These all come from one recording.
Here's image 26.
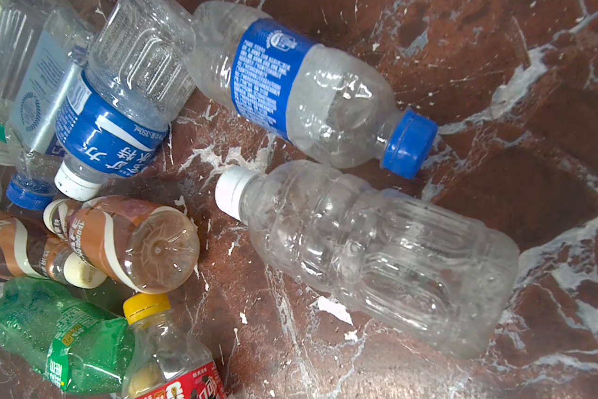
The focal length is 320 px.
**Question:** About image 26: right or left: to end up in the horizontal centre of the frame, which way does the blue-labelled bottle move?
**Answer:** right

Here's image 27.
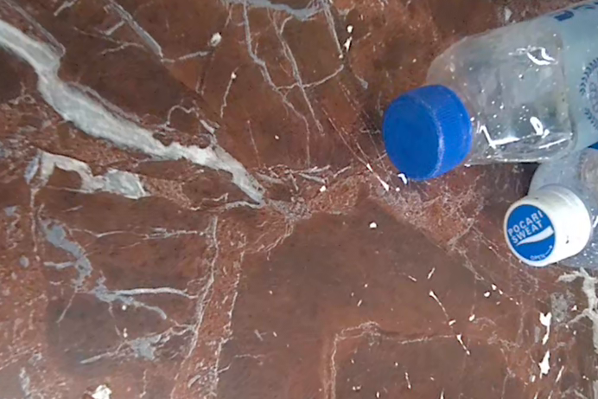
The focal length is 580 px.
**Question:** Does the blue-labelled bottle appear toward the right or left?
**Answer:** right

